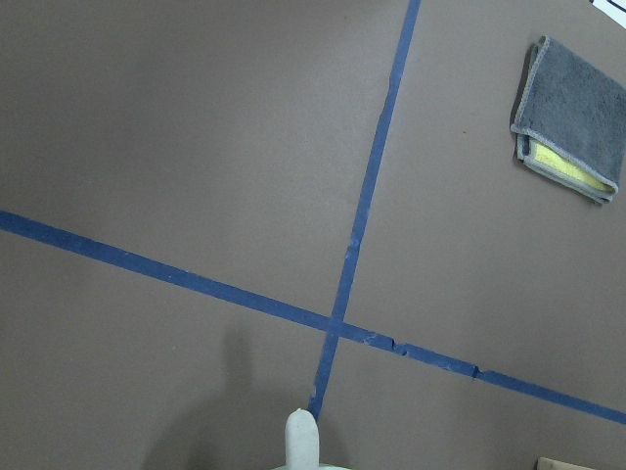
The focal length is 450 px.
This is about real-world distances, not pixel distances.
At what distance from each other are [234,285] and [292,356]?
0.06 metres

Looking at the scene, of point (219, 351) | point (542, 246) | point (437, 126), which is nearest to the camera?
point (219, 351)

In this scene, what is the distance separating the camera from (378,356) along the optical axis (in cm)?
32.1

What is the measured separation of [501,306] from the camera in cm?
37.2

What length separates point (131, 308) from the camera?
0.26 meters

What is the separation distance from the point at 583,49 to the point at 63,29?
465mm

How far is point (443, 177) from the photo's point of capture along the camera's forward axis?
0.36m

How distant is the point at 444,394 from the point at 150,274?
8.95 inches

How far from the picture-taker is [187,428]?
266 mm

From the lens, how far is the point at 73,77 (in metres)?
0.27

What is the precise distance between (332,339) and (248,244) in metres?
0.09

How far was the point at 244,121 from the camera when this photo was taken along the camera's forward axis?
0.30m

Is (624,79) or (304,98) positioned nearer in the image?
(304,98)

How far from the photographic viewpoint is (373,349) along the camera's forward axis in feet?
1.05

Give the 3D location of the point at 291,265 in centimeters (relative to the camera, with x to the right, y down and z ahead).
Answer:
(-1.4, 1.9, 30.4)

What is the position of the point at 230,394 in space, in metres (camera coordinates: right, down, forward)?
(-0.051, 0.096, 0.278)

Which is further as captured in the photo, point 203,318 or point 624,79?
point 624,79

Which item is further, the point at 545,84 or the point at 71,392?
the point at 545,84

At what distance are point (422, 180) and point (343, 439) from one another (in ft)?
0.65

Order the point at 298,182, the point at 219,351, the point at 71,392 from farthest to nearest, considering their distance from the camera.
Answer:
the point at 298,182
the point at 219,351
the point at 71,392

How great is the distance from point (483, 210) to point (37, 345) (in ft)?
1.08

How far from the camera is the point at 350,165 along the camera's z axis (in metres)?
0.33

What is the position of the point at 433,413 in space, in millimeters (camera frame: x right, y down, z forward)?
(88, 129, 334)
